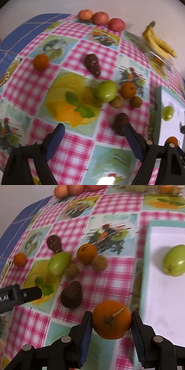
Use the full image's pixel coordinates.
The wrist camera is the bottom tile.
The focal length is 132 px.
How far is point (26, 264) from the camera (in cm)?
29.3
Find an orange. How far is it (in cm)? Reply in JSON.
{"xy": [112, 319], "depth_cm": 10.1}
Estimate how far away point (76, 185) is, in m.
0.36
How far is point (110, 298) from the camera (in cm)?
19.3
